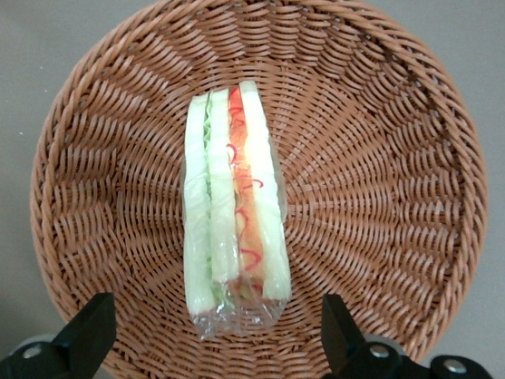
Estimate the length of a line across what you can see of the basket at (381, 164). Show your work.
Real size ≈ 29.0 cm
Edge pixels: (32, 188), (486, 188)
Apparent size = 486 - 32 = 454 px
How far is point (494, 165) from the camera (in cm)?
28.3
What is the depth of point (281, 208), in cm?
18.4
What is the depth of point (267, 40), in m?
0.24
